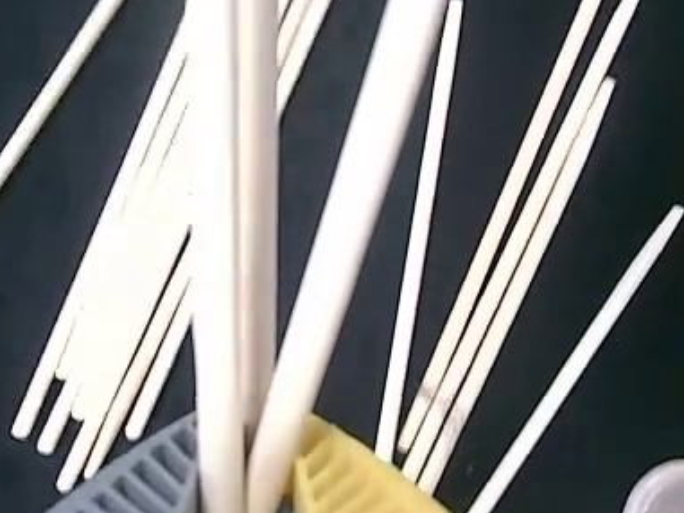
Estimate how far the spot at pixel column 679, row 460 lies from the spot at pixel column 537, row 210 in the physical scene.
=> It comes to 92 millimeters.
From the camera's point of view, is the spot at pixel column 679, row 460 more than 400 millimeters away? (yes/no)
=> no
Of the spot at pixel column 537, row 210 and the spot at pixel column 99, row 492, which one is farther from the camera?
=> My answer is the spot at pixel column 537, row 210.
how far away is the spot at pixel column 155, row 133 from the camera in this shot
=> 268 millimeters, roughly.
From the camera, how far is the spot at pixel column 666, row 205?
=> I'd estimate 270 millimeters.
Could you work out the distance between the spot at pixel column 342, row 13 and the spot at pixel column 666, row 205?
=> Just about 121 millimeters.
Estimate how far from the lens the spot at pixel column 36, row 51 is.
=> Somewhere near 268 millimeters.
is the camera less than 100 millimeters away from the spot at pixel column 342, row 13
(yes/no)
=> no
